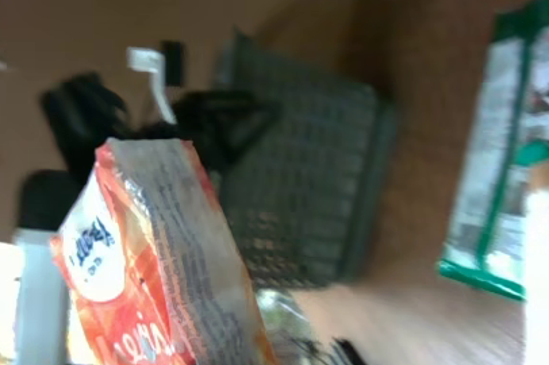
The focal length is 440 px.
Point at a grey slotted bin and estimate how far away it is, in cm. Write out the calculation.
Pixel: (299, 187)
Edges: (304, 65), (304, 287)
Span in pixels = 287 - 65 = 222 px
Physical span: about 35.0 cm
Distance = focal length * physical span / span in pixels = 440 * 35.0 / 222 = 69.4 cm
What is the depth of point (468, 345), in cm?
48.4
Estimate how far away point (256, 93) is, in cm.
63.0
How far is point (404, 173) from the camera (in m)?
0.658
